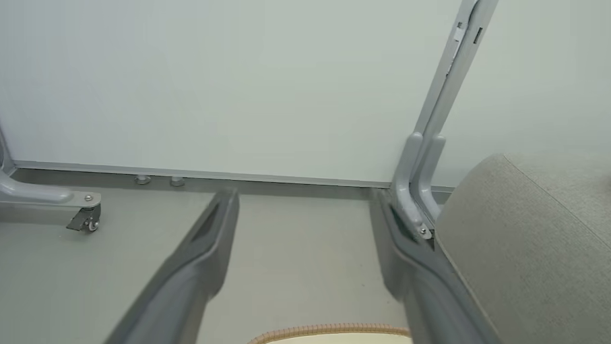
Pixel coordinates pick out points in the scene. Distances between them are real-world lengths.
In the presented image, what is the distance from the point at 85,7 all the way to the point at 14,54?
175mm

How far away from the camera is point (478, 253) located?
0.574 m

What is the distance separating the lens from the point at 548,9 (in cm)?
72.1

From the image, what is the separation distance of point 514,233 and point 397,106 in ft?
1.286

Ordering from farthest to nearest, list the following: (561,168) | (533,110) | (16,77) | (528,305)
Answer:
1. (533,110)
2. (16,77)
3. (561,168)
4. (528,305)

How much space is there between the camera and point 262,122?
0.761 meters

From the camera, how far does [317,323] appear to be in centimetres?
60.9

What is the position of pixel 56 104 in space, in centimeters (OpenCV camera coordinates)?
(-51.6, -14.1, 66.2)

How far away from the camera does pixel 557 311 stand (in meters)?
0.427

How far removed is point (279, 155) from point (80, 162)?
1.521 feet

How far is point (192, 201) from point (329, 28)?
0.518 metres

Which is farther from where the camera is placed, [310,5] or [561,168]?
[310,5]

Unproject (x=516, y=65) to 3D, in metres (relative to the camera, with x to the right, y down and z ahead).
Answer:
(0.495, -0.250, 0.783)

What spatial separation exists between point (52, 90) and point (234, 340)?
609mm

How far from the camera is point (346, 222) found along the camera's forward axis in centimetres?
86.3

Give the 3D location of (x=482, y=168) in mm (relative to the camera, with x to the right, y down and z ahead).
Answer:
(329, -7, 619)

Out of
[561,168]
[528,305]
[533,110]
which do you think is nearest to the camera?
[528,305]

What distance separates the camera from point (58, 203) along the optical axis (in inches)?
25.39

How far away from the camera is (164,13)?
0.608 metres

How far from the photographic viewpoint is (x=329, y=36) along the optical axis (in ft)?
2.238

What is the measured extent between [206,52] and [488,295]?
67.6cm

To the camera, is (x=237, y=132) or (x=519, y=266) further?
(x=237, y=132)

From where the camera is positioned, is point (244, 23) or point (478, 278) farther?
point (244, 23)
